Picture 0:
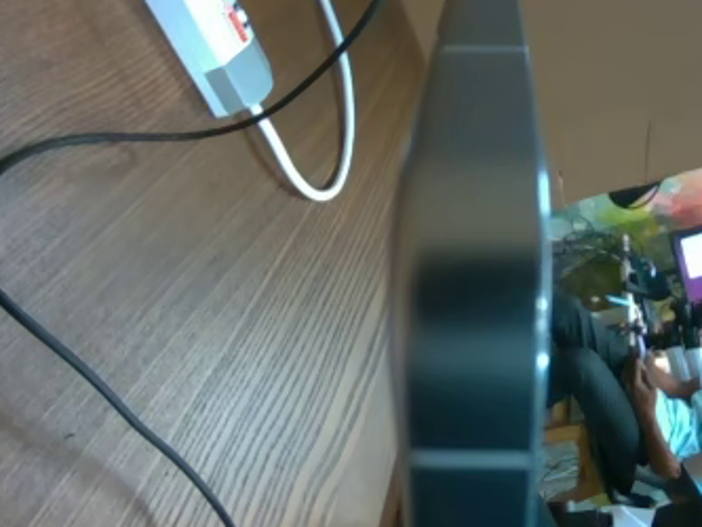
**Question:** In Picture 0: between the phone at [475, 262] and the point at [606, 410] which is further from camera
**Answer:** point at [606, 410]

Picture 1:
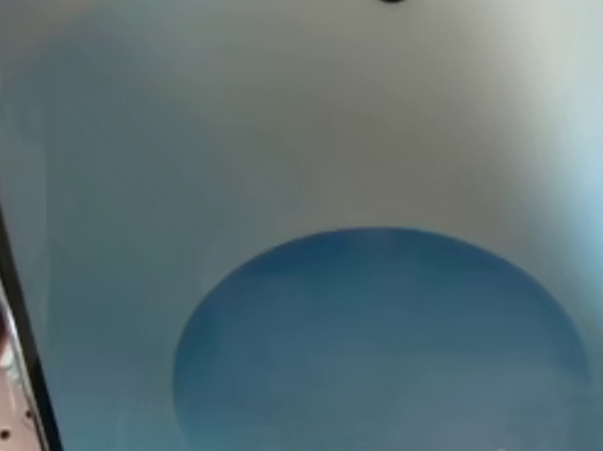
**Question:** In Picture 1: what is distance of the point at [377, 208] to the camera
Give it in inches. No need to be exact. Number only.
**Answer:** 3

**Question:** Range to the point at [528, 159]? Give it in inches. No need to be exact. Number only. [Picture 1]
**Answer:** 3

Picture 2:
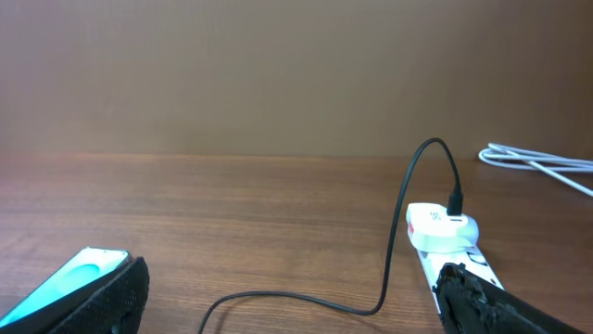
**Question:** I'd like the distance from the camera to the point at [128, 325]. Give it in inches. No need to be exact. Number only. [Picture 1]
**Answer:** 3

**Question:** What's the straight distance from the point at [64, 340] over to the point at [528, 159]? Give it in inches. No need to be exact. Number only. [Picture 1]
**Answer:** 2

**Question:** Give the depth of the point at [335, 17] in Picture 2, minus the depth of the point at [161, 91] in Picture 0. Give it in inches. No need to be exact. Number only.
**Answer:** 4

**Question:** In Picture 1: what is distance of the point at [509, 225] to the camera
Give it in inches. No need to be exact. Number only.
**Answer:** 3

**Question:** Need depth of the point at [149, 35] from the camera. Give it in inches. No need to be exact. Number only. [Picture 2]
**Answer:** 22

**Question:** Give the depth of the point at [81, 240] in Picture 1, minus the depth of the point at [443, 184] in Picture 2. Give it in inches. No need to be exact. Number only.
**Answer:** -18

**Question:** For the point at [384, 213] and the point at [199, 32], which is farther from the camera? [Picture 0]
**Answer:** point at [384, 213]

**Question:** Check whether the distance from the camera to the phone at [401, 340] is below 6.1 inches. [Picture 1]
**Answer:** yes

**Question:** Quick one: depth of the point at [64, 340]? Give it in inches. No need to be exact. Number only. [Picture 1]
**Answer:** 3

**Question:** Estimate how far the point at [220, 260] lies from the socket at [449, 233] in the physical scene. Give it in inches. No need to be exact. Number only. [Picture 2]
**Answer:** 10

